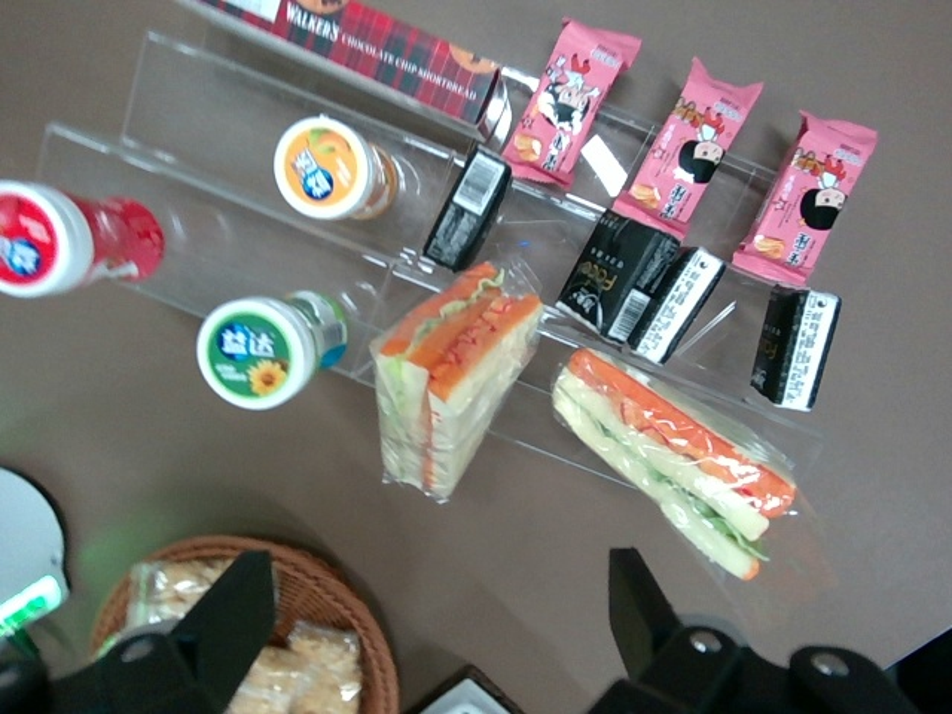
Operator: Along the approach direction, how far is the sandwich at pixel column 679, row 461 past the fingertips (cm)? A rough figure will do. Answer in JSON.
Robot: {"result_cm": 13}
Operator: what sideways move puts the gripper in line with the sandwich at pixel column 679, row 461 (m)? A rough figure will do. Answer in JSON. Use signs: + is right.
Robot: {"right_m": 0.11}
